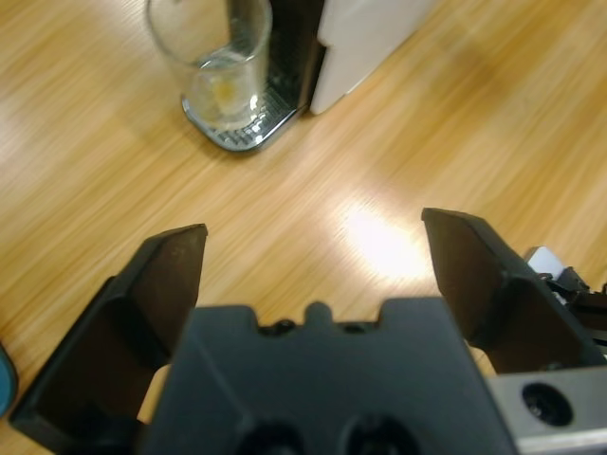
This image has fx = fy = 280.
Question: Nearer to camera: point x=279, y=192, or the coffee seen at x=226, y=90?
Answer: the coffee seen at x=226, y=90

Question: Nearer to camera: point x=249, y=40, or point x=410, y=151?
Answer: point x=249, y=40

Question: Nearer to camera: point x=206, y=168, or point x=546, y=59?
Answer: point x=206, y=168

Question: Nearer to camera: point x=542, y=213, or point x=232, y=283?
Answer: point x=232, y=283

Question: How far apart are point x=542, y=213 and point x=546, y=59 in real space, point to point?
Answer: ~20.1 cm

